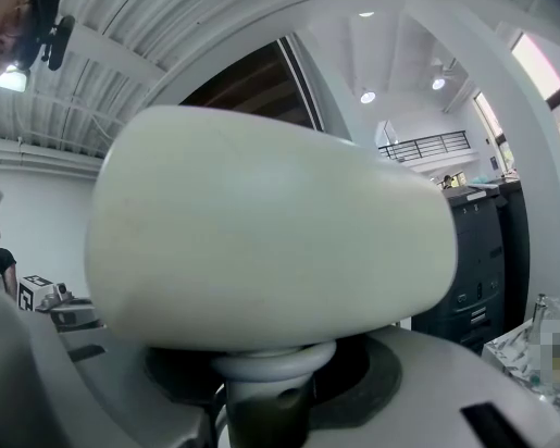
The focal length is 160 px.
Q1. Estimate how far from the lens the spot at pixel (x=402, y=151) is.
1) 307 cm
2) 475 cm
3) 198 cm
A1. 2

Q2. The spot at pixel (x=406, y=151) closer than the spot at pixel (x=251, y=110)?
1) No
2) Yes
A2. 1

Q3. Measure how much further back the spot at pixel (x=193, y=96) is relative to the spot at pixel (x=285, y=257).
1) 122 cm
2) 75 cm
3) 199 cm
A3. 1

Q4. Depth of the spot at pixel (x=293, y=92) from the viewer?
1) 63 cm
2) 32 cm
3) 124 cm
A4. 3

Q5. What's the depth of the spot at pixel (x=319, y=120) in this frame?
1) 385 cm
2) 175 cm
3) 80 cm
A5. 2

